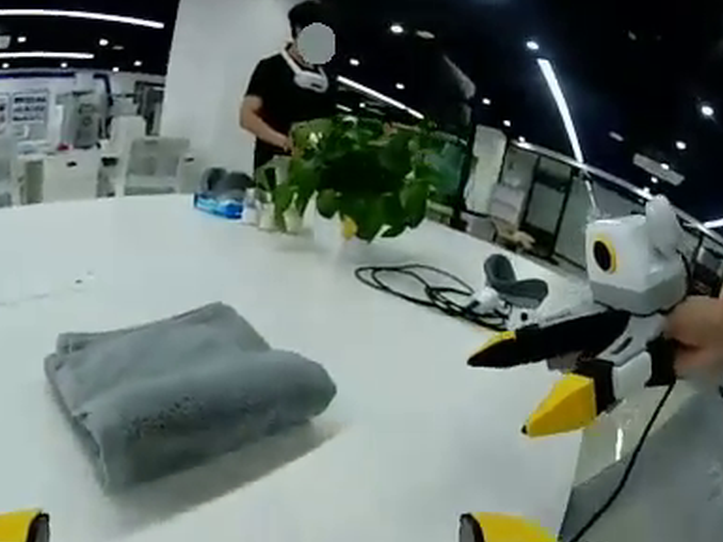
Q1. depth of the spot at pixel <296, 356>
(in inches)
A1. 11.9 in

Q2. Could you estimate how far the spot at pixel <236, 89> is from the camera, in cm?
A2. 304.7 cm

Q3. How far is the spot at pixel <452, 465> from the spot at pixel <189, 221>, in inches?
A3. 30.4 in

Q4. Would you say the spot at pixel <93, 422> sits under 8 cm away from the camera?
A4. no

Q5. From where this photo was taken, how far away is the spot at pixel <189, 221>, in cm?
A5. 84.9 cm

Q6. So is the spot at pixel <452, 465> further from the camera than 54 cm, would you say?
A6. no

